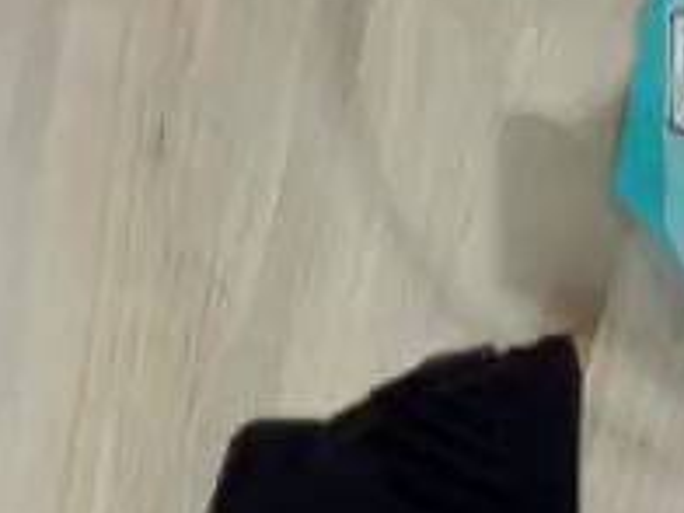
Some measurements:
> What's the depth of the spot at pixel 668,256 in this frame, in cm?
36.7
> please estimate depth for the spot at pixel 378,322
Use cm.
40.1
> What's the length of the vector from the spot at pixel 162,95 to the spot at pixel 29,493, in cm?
14.4
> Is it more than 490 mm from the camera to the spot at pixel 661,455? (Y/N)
N
